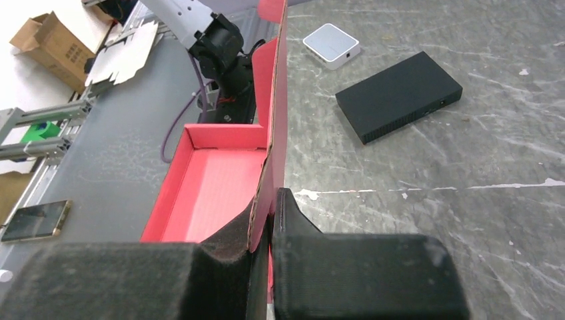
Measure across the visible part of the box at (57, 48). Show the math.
Real size ≈ 34.9 cm
Edges: (45, 67), (70, 31)
Apparent size = √((70 - 45)² + (67 - 31)²) = 44 px
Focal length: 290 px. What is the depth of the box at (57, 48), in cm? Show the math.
Distance from the camera = focal length × real size / apparent size = 290 × 34.9 / 44 = 230.0 cm
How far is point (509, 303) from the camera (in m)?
0.29
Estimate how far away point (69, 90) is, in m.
2.52
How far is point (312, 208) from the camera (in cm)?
41.9
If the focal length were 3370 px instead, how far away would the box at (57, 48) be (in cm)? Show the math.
Distance from the camera = focal length × real size / apparent size = 3370 × 34.9 / 44 = 2673.0 cm
